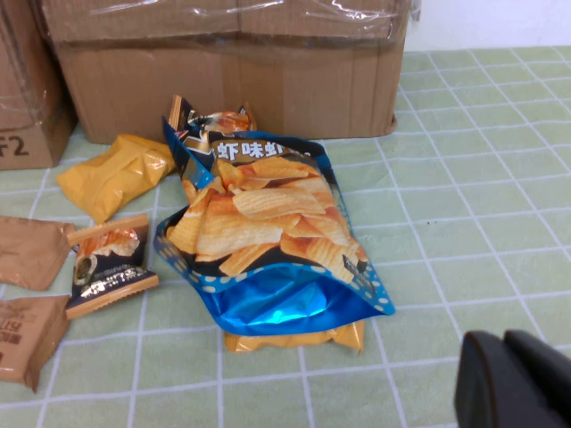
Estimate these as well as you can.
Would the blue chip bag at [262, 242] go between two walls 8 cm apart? No
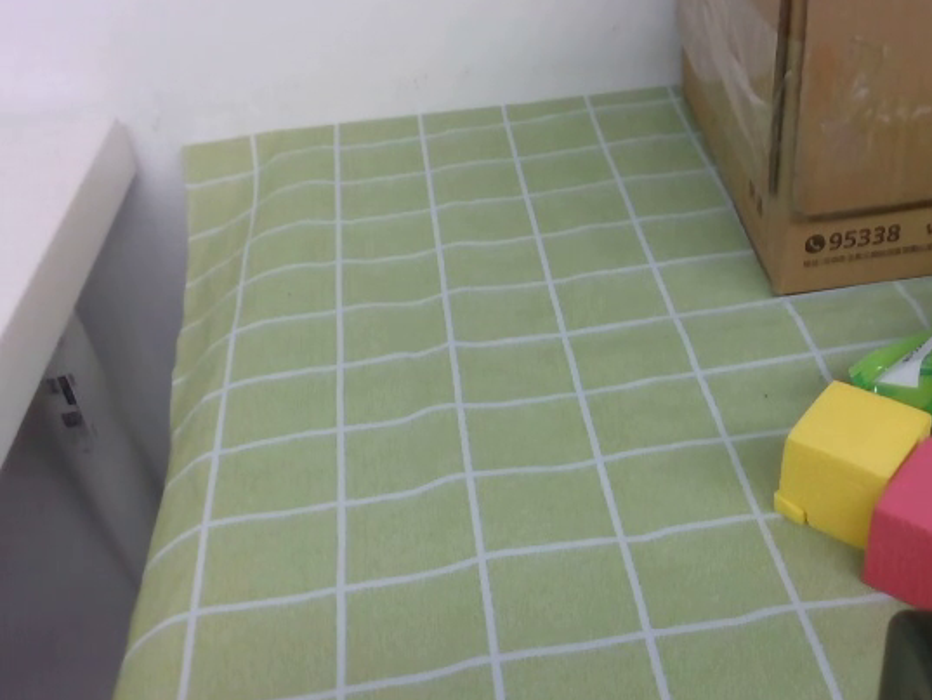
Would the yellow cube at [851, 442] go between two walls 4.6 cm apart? Yes
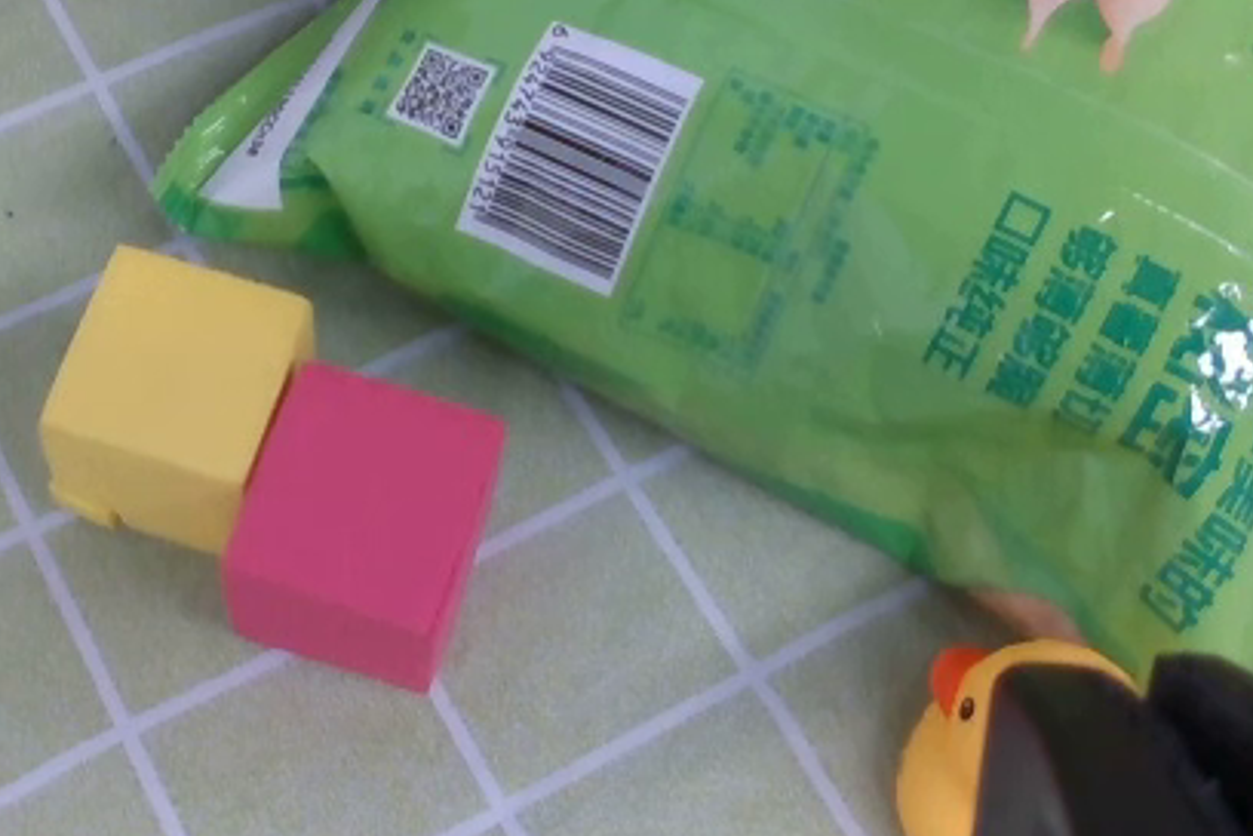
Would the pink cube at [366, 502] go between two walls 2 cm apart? No
